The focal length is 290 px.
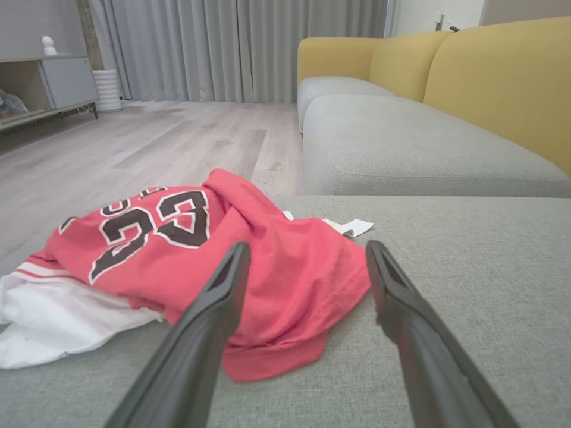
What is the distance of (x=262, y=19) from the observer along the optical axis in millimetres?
3111

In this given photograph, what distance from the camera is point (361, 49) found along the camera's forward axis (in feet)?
8.052

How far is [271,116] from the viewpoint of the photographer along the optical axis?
273.3 cm

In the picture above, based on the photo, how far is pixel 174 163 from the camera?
160.2 cm

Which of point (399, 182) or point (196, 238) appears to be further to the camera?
point (399, 182)

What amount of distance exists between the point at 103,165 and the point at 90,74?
1351mm

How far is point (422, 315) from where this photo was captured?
69 millimetres

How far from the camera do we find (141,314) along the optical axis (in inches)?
7.50

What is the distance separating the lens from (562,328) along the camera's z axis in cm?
17.2

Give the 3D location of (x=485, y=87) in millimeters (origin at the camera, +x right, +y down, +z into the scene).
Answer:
(701, -448, 970)

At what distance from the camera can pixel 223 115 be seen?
9.023 feet

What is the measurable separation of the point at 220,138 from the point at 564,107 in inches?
72.13

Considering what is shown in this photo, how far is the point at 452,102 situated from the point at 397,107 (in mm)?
329

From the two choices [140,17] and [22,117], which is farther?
[140,17]

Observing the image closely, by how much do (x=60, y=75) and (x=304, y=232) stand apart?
8.720 feet

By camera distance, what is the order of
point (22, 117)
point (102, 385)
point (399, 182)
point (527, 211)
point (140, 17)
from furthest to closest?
point (140, 17), point (22, 117), point (399, 182), point (527, 211), point (102, 385)

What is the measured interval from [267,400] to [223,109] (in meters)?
3.210

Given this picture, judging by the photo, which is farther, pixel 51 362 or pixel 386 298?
pixel 51 362

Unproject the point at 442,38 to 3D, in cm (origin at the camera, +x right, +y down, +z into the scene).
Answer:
(75.5, -84.7, 135.8)

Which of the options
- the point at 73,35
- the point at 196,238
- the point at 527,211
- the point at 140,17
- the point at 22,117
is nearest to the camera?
the point at 196,238

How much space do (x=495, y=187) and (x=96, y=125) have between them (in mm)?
2731

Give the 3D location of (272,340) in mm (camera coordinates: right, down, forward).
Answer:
(-8, 74, 167)

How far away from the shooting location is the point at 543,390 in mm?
141
